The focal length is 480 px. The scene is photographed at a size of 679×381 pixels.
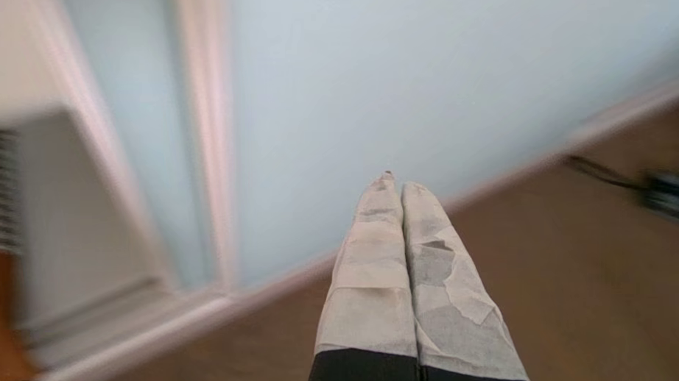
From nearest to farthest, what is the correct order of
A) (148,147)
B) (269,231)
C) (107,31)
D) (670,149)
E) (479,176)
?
1. (107,31)
2. (148,147)
3. (269,231)
4. (479,176)
5. (670,149)

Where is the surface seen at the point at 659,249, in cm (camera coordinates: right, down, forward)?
(78.3, 14.5, 112.1)

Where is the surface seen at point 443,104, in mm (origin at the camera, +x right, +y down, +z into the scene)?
(127, -104, 580)

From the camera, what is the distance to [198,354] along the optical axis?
2.585ft

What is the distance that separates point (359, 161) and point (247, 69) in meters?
0.250

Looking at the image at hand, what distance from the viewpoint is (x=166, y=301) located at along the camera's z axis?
2.453ft

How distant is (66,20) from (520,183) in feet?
3.410

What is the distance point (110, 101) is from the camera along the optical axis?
0.353 meters

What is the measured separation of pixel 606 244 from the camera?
43.20 inches

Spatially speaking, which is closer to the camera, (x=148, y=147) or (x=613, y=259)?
(x=148, y=147)

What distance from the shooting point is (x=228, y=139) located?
40.9cm

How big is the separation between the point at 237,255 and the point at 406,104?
29.5 cm

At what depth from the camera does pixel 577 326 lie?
974mm

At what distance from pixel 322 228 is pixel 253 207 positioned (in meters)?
0.190

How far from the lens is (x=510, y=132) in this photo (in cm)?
80.7

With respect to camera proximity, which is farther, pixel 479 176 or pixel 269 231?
pixel 479 176

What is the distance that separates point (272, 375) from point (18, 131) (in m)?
0.595

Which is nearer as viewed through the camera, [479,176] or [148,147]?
[148,147]

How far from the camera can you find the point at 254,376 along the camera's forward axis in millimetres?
788

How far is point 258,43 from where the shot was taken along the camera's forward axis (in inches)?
13.54

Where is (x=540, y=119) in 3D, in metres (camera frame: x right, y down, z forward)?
(0.356, -0.125, 0.834)

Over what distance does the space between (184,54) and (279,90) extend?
83 mm

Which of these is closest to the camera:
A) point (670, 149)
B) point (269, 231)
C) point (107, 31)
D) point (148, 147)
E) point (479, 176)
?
point (107, 31)
